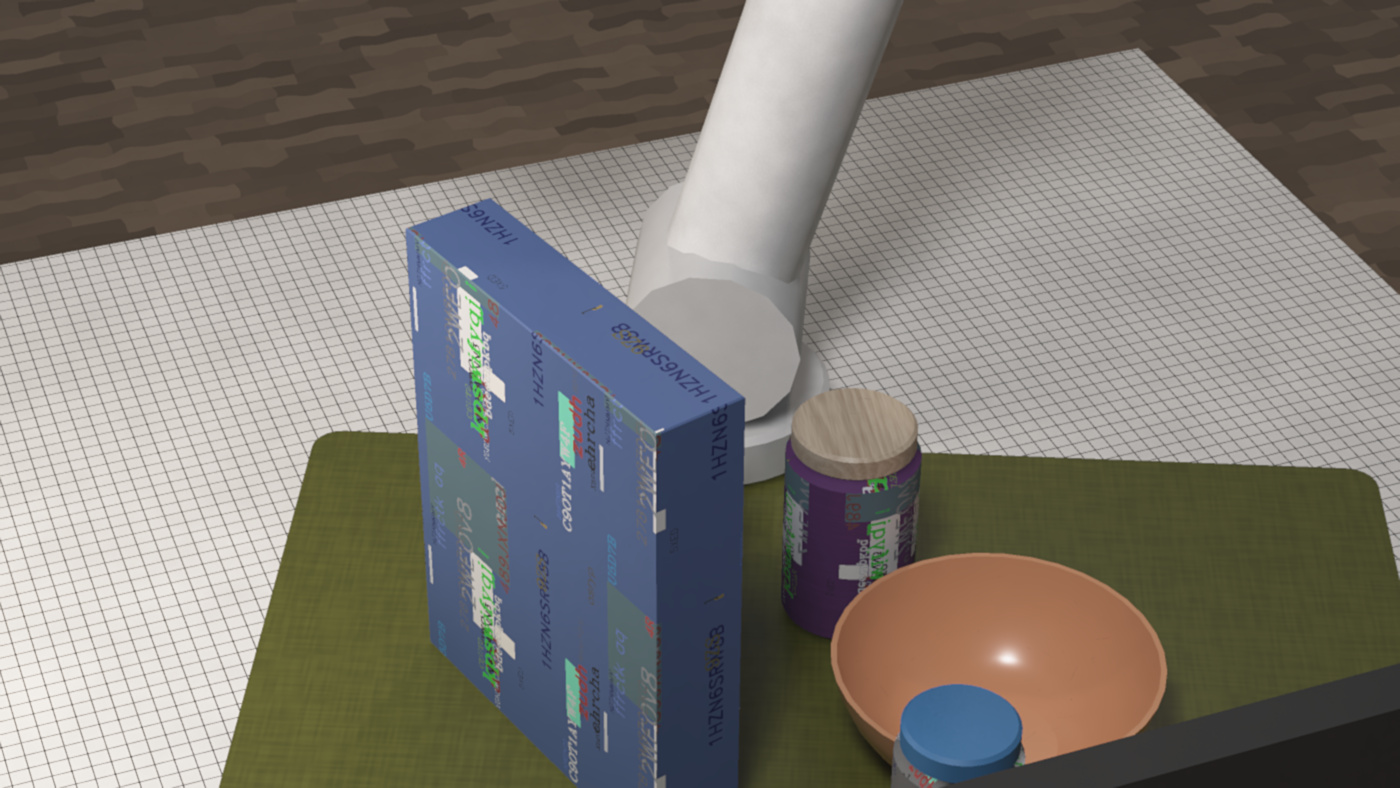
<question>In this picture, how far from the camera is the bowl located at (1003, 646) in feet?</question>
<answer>around 5.2 feet</answer>
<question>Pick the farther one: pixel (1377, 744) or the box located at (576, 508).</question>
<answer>the box located at (576, 508)</answer>
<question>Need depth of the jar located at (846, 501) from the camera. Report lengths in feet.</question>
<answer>around 5.1 feet</answer>
